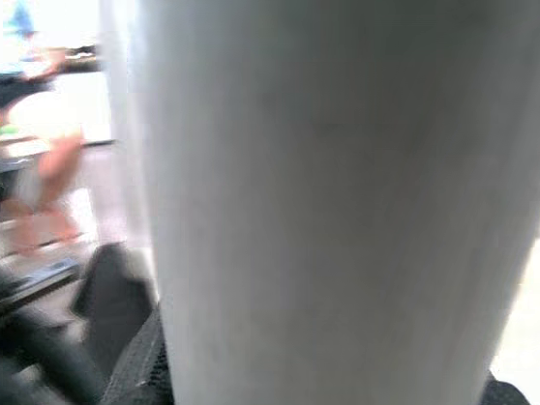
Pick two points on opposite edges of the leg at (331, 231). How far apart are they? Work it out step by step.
True span ≈ 5.3 cm
Opposite edges: (151, 231), (535, 231)
Span in pixels = 535 − 151 = 384 px
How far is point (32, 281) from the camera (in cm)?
20.1
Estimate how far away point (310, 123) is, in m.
0.043
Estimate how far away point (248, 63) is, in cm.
4.1
